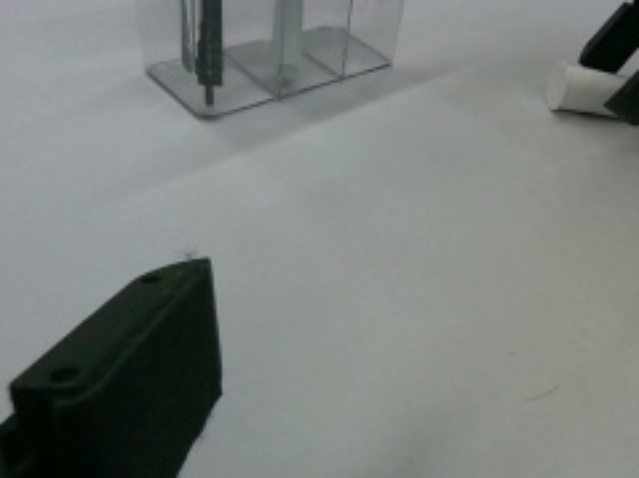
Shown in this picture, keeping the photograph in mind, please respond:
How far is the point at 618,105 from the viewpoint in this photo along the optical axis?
27.9 centimetres

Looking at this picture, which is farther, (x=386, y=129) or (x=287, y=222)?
(x=386, y=129)

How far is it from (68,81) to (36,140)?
49 millimetres

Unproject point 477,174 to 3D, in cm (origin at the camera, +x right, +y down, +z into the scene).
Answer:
(7.6, -3.1, 27.0)

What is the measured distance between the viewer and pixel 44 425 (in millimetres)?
66

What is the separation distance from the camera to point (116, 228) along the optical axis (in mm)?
226

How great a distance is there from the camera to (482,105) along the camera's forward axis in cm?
32.0

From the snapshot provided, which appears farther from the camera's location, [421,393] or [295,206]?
[295,206]

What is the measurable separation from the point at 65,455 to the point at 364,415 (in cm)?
12.0

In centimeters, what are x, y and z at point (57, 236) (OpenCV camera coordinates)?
(-9.1, -0.1, 22.1)

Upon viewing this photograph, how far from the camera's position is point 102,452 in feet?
0.220

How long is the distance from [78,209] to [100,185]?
1.5cm

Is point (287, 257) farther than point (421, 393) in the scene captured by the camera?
Yes

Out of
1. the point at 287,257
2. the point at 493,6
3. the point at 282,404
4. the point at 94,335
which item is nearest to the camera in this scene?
the point at 94,335

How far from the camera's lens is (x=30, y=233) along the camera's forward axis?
22.1cm

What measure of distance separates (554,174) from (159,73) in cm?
20.0

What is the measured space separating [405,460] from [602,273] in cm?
12.2

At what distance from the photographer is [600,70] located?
31.7 cm

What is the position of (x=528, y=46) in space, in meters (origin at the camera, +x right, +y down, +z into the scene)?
(0.144, -0.133, 0.386)

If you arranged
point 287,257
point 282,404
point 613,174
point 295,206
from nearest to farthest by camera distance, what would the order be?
point 282,404 → point 287,257 → point 295,206 → point 613,174

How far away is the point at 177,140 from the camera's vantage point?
270mm

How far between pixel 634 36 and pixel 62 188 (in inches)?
11.78

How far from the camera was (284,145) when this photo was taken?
27.4cm
